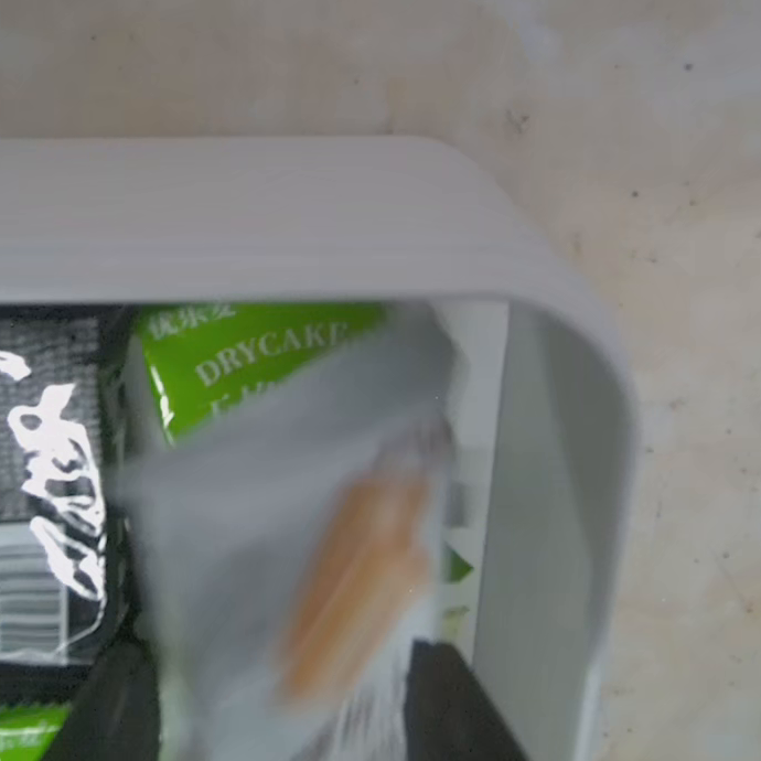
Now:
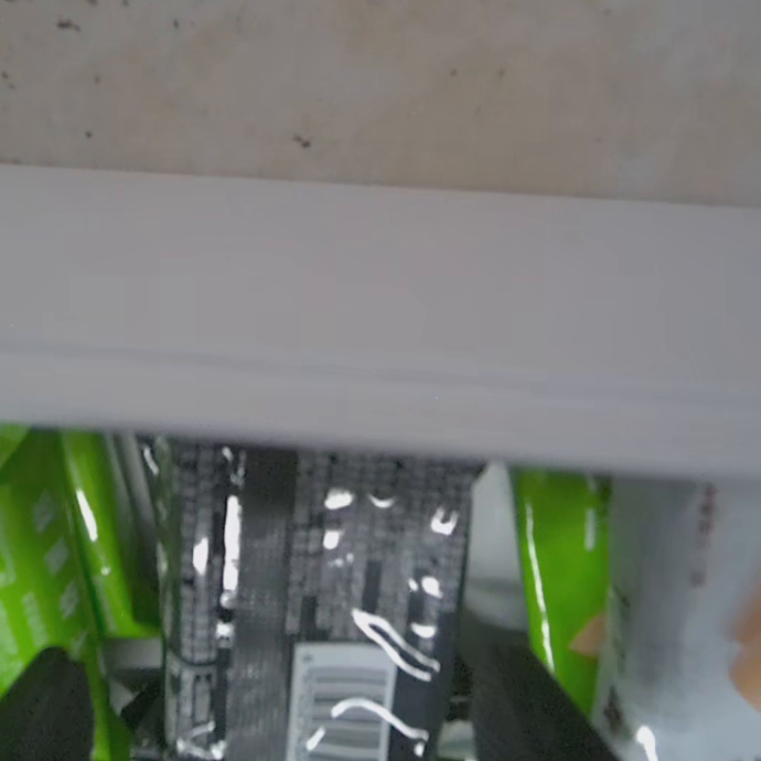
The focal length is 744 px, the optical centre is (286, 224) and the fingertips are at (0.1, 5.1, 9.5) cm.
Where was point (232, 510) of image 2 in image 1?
out of view
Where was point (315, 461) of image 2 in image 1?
out of view
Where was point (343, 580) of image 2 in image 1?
[7, 466]
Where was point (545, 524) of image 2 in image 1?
[168, 379]
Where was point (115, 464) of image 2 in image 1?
out of view
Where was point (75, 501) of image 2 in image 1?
out of view
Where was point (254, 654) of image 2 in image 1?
out of view
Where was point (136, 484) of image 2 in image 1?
out of view
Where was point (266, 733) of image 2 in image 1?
out of view
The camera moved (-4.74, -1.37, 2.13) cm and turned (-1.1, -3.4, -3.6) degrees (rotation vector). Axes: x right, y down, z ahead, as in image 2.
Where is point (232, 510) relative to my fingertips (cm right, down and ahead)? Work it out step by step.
Same point in image 1: out of view, so can't triangulate
Depth by eye ≈ 10.0 cm
Right of the camera ≈ -0.7 cm
Down from the camera ≈ 3.6 cm
Offset = (right, down, depth) − fingertips = (-0.7, 3.6, 10.0) − (0.1, 5.1, 9.5) = (-0.8, -1.5, 0.5) cm
Between the fingers? maybe
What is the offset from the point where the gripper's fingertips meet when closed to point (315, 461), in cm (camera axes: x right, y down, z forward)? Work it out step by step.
Same point in image 1: out of view, so can't triangulate
Depth by eye ≈ 9.8 cm
Right of the camera ≈ 0.4 cm
Down from the camera ≈ 2.9 cm
Offset = (right, down, depth) − fingertips = (0.4, 2.9, 9.8) − (0.1, 5.1, 9.5) = (0.3, -2.2, 0.3) cm
Between the fingers? maybe
